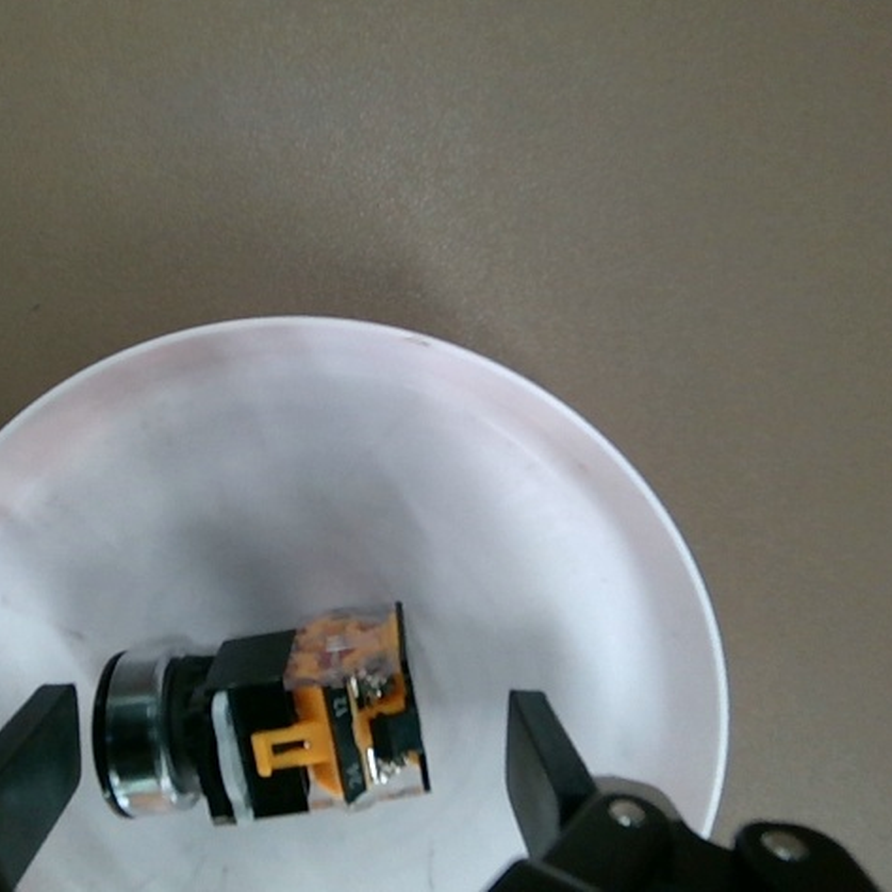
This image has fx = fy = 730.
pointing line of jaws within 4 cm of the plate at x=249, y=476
no
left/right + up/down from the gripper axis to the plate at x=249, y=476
1.1 cm to the left / 5.1 cm up
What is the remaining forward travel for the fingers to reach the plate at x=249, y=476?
0.9 cm
